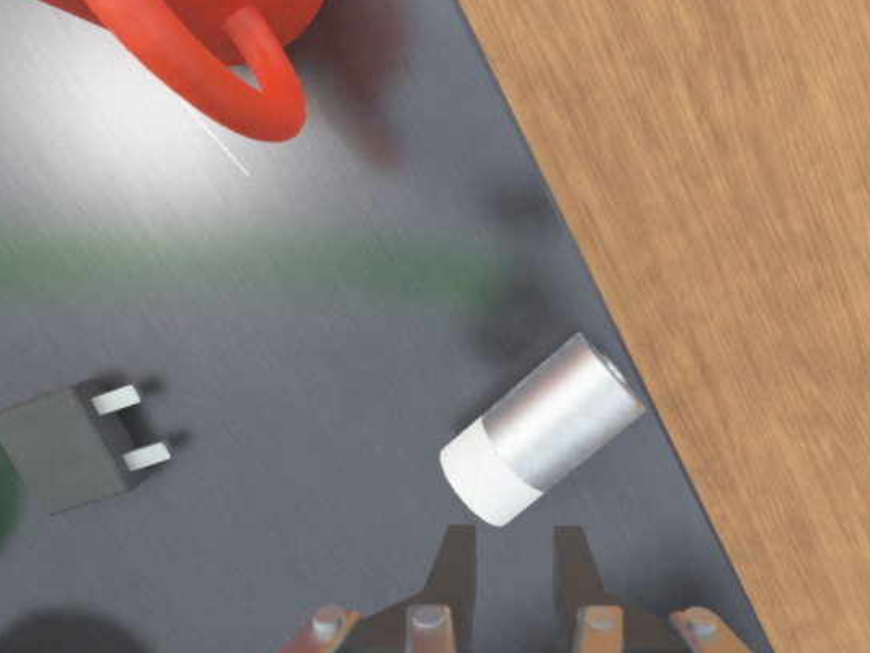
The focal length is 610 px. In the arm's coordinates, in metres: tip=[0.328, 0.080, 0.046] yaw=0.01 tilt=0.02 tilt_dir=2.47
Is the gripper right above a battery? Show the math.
Battery: pixel (540, 431)
Where the gripper would land: (518, 445)
Gap right in the image ≈ 0.006 m
Gap up in the image ≈ 0.005 m
Image right, in the arm's axes = (cos(yaw), sin(yaw)) = (cos(0.01), sin(0.01)) = (1.000, 0.010)
Image up, in the arm's axes = (-sin(yaw), cos(yaw)) = (-0.010, 1.000)
Move = gap right * image right + gap up * image up = 0.006 * (1.000, 0.010) + 0.005 * (-0.010, 1.000) = (0.006, 0.005) m
New position = tip + move = (0.328, 0.080) + (0.006, 0.005) = (0.334, 0.085) m
Length of the move = sqrt(0.006^2 + 0.005^2) = 0.008 m
Lined up (within 0.02 m)? 0.008 < 0.02, so yes
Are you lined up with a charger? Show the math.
Charger: pixel (76, 445)
Where the gripper would land: (518, 445)
Gap right in the image ≈ -0.152 m
Gap up in the image ≈ -0.008 m
Image right, in the arm's axes = (cos(yaw), sin(yaw)) = (cos(0.01), sin(0.01)) = (1.000, 0.010)
Image up, in the arm's axes = (-sin(yaw), cos(yaw)) = (-0.010, 1.000)
Move = gap right * image right + gap up * image up = -0.152 * (1.000, 0.010) + (-0.008) * (-0.010, 1.000) = (-0.152, -0.010) m
New position = tip + move = (0.328, 0.080) + (-0.152, -0.010) = (0.176, 0.070) m
Length of the move = sqrt((-0.152)^2 + (-0.010)^2) = 0.152 m
Lined up (within 0.02 m)? 0.152 >= 0.02, so no
